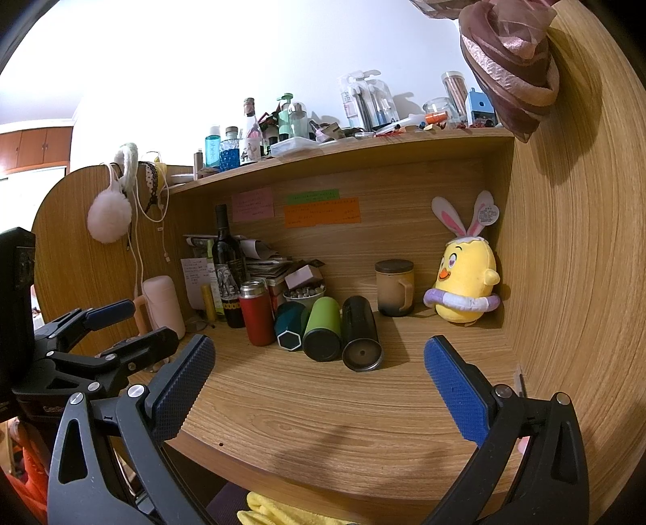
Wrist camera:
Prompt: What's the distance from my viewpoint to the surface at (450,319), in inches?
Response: Approximately 17.4 in.

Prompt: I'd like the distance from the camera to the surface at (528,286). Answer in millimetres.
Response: Approximately 280 mm.

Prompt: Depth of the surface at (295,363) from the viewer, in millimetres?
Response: Approximately 419 mm.

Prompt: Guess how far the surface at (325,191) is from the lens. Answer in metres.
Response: Approximately 0.618 m.

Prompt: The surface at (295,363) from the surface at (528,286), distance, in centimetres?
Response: Approximately 41.3 cm.

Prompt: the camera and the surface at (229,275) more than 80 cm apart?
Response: No.

